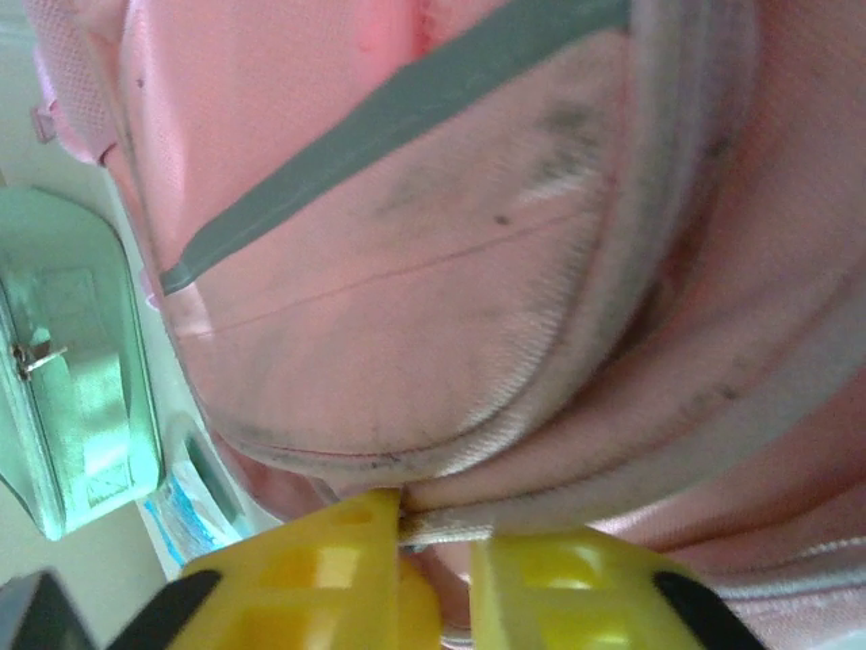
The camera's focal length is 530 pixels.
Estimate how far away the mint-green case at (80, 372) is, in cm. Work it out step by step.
Real span: about 25.0 cm
Edges: (80, 207), (80, 526)
Apparent span = 526 - 207 = 319 px
Distance = focal length * real span / apparent span = 530 * 25.0 / 319 = 41.5 cm
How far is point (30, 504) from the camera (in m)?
0.425
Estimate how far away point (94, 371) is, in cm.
37.9
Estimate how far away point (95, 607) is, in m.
0.568
